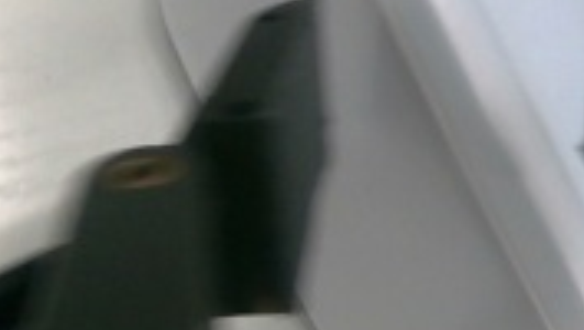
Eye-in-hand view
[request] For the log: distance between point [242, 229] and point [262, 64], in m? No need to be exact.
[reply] 0.02
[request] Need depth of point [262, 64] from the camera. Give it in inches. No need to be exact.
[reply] 4
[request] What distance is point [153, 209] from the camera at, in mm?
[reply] 71
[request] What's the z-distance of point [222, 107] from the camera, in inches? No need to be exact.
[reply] 3
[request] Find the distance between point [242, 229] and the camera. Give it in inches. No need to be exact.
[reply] 3
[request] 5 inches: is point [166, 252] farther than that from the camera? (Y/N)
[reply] N
